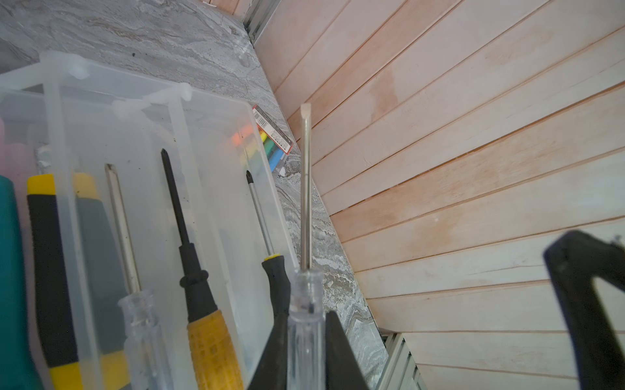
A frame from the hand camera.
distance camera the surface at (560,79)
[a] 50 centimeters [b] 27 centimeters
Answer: [b]
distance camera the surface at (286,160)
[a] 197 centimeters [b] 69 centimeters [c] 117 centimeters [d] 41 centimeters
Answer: [d]
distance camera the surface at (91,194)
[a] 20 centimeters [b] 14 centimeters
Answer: [b]
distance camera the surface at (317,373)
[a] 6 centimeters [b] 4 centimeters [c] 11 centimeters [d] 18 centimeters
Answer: [a]
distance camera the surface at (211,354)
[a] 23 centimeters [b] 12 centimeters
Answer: [b]
